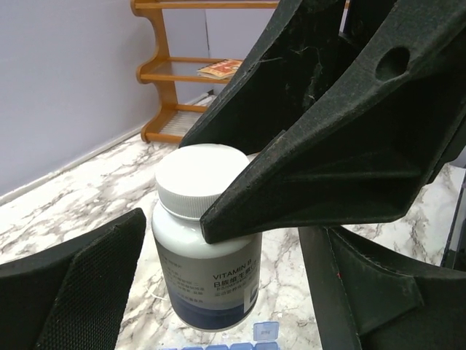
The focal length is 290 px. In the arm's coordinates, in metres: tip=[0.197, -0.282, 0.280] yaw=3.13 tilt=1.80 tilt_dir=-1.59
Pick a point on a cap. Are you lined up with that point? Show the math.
Cap: at (194, 174)
Where the gripper would land if it went straight down: (221, 214)
Offset right in the picture ~ -0.007 m
Offset up in the picture ~ -0.020 m, ignoring height (the point only appears above the landing spot because of the viewpoint)
Picture right, in the arm's axes = (cos(yaw), sin(yaw)) = (cos(3.13), sin(3.13)) = (-1.000, 0.012)
Picture up, in the arm's axes = (-sin(yaw), cos(yaw)) = (-0.012, -1.000)
Move = offset right * picture right + offset up * picture up = -0.007 * (-1.000, 0.012) + (-0.020) * (-0.012, -1.000) = (0.007, 0.020) m
New position = tip + move = (0.197, -0.282) + (0.007, 0.020) = (0.204, -0.262) m
Distance to move = sqrt(0.007**2 + 0.020**2) = 0.021 m
Lined up (within 0.02 m)? 0.021 >= 0.02, so no
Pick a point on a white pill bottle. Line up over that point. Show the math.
White pill bottle: at (211, 278)
Where the gripper would land if it went straight down: (221, 214)
Offset right in the picture ~ -0.003 m
Offset up in the picture ~ -0.038 m
Picture right, in the arm's axes = (cos(yaw), sin(yaw)) = (cos(3.13), sin(3.13)) = (-1.000, 0.012)
Picture up, in the arm's axes = (-sin(yaw), cos(yaw)) = (-0.012, -1.000)
Move = offset right * picture right + offset up * picture up = -0.003 * (-1.000, 0.012) + (-0.038) * (-0.012, -1.000) = (0.003, 0.038) m
New position = tip + move = (0.197, -0.282) + (0.003, 0.038) = (0.200, -0.244) m
Distance to move = sqrt(0.003**2 + 0.038**2) = 0.038 m
Lined up to begin with (within 0.02 m)? 0.038 >= 0.02, so no
